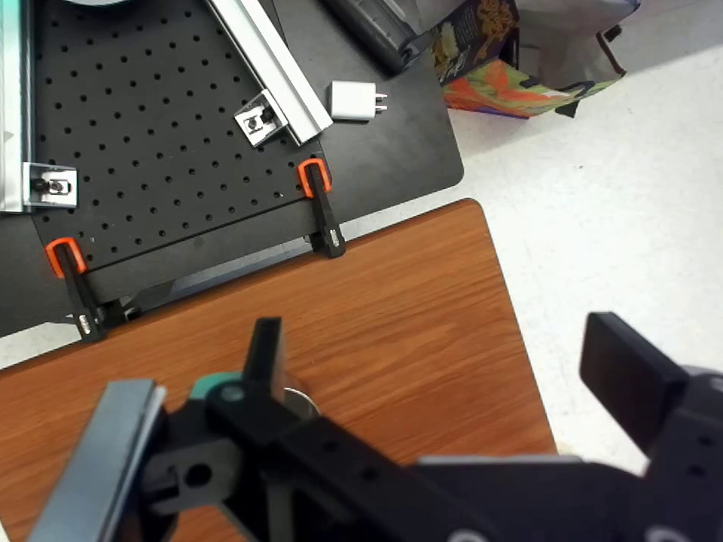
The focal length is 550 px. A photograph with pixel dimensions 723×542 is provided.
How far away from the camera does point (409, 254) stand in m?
0.611

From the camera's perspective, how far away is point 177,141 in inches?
22.12

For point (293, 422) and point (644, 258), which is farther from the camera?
point (644, 258)

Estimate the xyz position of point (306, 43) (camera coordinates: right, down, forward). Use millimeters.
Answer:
(-59, -241, 583)

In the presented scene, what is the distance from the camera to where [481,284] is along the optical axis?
62.9 centimetres

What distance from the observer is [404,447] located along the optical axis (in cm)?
63.1

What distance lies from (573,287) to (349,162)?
107.1cm

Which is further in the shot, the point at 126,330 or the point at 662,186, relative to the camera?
the point at 662,186

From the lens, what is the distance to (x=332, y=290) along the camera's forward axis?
1.964ft

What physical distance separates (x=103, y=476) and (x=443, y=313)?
553 millimetres

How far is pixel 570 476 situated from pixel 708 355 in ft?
5.866

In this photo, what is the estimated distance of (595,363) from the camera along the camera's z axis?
0.158 meters

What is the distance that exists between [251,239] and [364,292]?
13.5 centimetres

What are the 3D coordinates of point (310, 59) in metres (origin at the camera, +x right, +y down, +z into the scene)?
(-0.054, -0.224, 0.586)

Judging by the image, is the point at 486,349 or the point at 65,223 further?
the point at 486,349

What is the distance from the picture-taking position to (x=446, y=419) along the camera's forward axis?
63.7cm

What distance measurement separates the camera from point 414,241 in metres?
0.611

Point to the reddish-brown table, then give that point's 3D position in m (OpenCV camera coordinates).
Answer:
[400,300], at (0.042, 0.033, 0.614)
